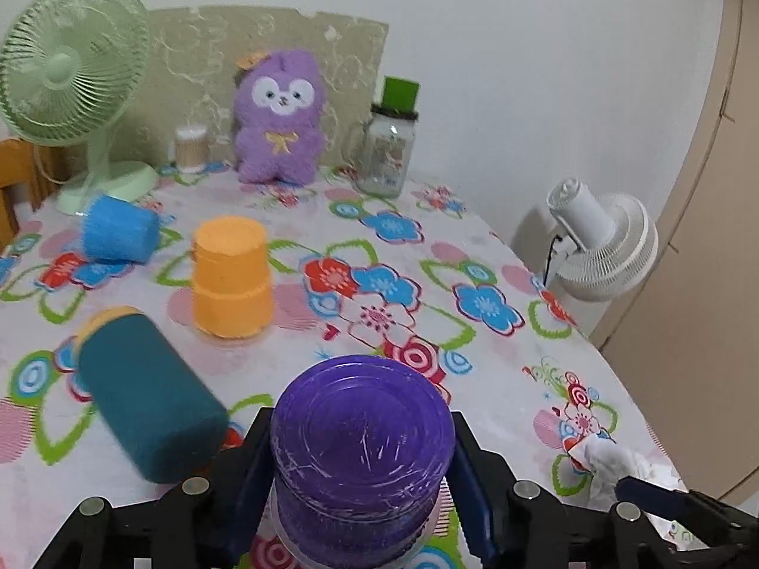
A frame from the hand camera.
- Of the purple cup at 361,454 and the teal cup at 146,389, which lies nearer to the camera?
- Closer: the purple cup
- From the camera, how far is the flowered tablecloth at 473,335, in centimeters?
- Depth: 33.2cm.
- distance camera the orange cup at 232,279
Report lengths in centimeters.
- It's about 24.1cm away.
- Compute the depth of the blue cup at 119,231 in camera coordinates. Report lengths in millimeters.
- The camera is 295mm from the blue cup at 119,231.
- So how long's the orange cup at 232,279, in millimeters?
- Somewhere around 94mm.
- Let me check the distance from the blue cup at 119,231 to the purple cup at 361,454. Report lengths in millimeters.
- Close to 331mm.
